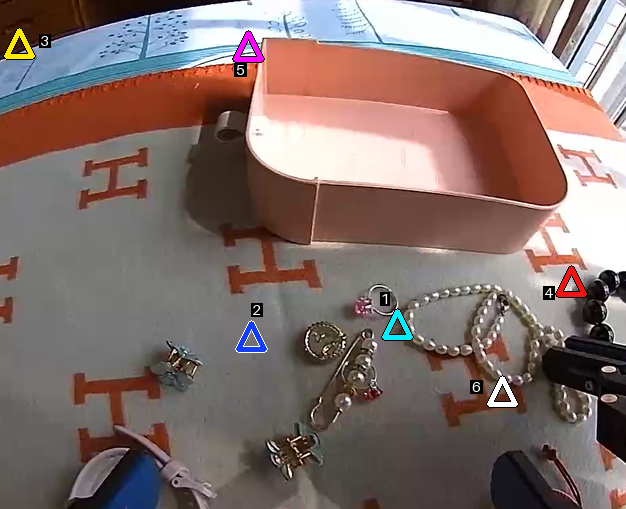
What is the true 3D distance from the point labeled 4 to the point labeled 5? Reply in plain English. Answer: The distance is about 30.4 cm.
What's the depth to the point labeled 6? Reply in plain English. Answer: It's about 19.0 cm away.
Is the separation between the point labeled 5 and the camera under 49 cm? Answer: yes
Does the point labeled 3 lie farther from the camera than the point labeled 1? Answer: yes
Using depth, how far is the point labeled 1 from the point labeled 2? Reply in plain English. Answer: I get 7.1 cm.
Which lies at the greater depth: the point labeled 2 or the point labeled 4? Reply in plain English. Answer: The point labeled 4 sits farther back.
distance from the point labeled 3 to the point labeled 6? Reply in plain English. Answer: Close to 126.2 cm.
